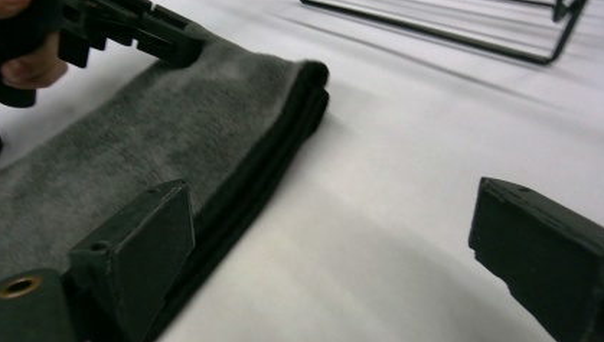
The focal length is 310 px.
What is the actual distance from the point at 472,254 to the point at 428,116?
0.08 meters

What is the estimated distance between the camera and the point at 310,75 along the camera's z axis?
17.4cm

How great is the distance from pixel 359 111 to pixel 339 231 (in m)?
0.08

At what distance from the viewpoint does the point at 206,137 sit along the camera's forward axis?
0.595ft

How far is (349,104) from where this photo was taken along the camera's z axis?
18.9cm

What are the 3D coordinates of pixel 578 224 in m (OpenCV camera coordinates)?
(0.058, 0.011, 0.065)

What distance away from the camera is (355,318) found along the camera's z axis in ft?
0.40

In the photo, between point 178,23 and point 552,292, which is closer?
point 552,292

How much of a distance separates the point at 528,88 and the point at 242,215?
6.38 inches

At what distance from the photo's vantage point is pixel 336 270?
133mm

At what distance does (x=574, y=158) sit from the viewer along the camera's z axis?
13.5cm

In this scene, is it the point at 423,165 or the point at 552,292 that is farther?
the point at 423,165

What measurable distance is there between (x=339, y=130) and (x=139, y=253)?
0.13 m

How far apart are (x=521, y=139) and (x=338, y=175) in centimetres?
8.8

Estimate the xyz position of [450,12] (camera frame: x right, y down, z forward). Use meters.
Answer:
(0.103, -0.110, 0.215)

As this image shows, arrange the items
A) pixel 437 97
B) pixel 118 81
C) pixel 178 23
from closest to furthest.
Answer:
pixel 437 97
pixel 178 23
pixel 118 81

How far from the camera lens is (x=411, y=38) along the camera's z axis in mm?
210

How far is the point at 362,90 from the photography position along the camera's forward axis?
0.633 ft

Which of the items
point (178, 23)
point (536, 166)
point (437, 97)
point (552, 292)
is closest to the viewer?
point (552, 292)

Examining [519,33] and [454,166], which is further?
[519,33]

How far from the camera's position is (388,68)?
198 mm

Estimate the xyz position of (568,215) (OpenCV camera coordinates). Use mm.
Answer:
(59, 10, 68)

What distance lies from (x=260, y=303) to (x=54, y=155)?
18.5cm
